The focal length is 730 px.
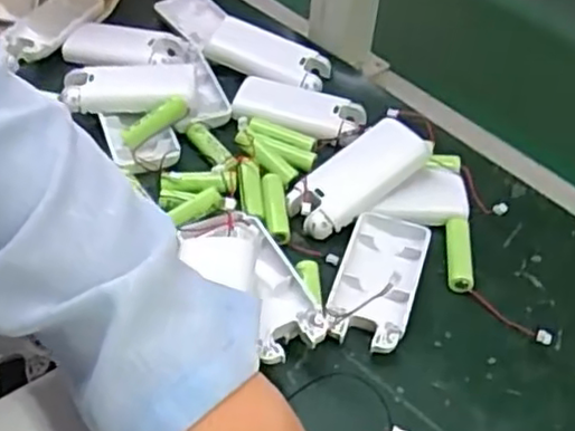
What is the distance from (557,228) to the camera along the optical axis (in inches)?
18.67

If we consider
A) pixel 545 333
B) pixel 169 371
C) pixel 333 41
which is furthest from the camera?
pixel 333 41

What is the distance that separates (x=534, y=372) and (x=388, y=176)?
142mm

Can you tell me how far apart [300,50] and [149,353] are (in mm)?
338

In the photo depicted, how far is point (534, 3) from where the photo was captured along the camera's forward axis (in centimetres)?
67.8

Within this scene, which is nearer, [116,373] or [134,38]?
[116,373]

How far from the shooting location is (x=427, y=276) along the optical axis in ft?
1.442

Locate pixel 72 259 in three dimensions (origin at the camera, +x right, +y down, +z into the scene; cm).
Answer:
(-8.6, 1.8, 28.7)

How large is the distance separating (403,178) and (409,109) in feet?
0.308

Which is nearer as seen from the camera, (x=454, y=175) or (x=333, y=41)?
(x=454, y=175)

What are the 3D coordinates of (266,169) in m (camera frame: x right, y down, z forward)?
(-0.014, -0.031, 0.481)

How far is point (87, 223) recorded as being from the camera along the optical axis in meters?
0.296

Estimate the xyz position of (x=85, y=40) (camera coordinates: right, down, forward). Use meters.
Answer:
(-0.157, -0.136, 0.558)

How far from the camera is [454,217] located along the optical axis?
461 millimetres

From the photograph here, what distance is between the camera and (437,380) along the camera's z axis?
0.396m

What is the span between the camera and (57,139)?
0.311 meters

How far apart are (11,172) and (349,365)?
20.5 centimetres

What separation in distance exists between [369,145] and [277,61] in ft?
0.389

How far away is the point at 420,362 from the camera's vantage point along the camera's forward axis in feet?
1.333

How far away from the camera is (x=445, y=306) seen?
43.0 cm

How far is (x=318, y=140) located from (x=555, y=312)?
0.190 meters

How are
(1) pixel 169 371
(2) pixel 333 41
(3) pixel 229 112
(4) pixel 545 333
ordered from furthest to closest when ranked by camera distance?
(2) pixel 333 41, (3) pixel 229 112, (4) pixel 545 333, (1) pixel 169 371

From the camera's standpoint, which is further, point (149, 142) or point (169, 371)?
point (149, 142)
